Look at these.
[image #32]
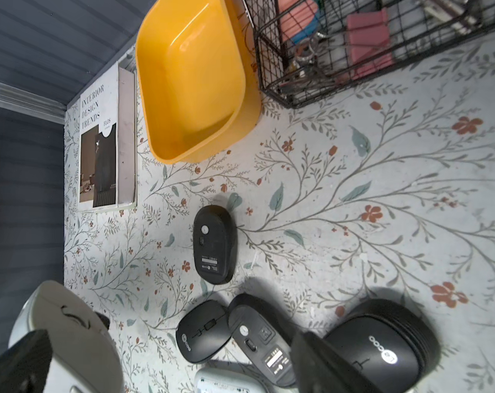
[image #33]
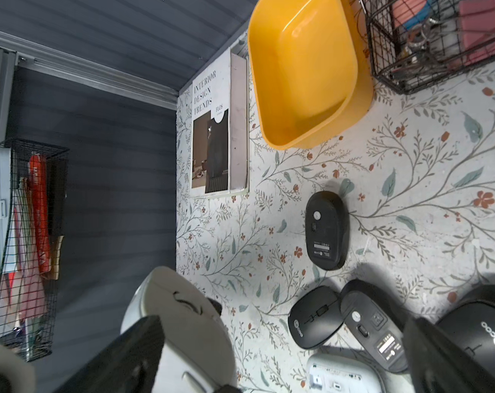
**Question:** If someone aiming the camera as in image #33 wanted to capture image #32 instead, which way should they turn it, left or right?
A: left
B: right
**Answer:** B

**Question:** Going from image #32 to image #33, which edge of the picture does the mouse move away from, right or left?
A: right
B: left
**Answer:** B

